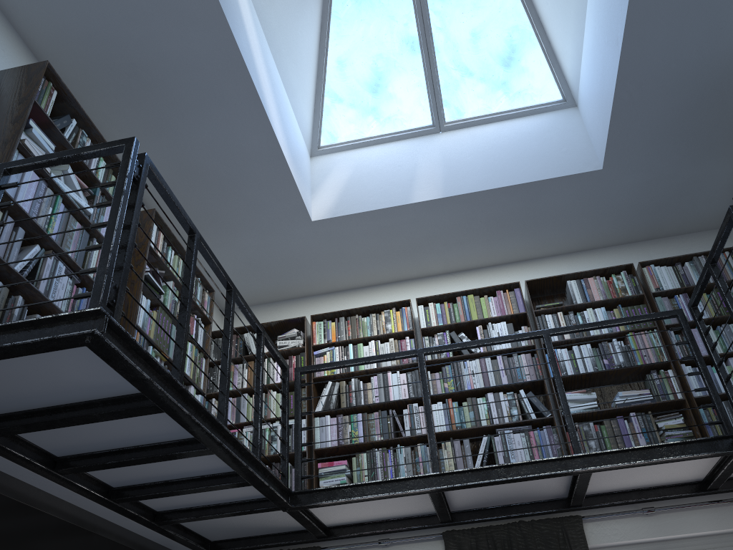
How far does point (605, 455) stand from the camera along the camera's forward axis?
3656mm

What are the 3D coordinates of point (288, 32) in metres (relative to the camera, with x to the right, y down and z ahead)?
(-0.56, -1.57, 4.59)

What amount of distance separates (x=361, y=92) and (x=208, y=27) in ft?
5.99

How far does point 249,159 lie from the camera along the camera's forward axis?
437cm

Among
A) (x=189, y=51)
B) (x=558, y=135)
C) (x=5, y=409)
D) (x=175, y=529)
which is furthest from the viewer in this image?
(x=558, y=135)

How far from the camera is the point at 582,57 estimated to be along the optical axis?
186 inches

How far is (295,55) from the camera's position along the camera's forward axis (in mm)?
4751

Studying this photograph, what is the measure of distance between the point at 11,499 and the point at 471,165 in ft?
12.1

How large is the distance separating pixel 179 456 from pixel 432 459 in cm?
155

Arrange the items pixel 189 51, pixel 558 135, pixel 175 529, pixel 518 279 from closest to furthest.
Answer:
pixel 189 51 < pixel 175 529 < pixel 558 135 < pixel 518 279

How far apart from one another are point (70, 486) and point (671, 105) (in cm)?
428

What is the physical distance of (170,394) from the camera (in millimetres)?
2463

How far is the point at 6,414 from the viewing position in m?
2.64

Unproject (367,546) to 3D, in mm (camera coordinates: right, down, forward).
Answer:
(7, 2065, 4420)

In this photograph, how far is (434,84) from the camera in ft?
16.6

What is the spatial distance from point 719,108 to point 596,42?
3.10 feet

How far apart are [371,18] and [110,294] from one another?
11.3 ft

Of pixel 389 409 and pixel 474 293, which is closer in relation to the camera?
pixel 389 409

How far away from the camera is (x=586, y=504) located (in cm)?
432

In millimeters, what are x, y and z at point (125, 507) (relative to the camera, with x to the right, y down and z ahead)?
(-1364, 1459, 3591)

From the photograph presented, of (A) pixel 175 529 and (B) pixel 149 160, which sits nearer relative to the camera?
(B) pixel 149 160

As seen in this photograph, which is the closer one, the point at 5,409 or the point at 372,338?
the point at 5,409

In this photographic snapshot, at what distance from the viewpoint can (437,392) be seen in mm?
4777
